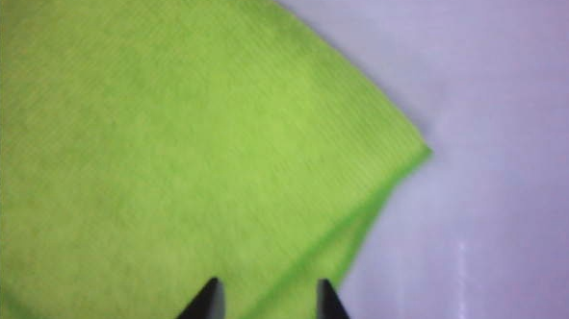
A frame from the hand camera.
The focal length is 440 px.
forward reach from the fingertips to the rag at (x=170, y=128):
0.066 meters
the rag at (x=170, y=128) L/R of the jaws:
left
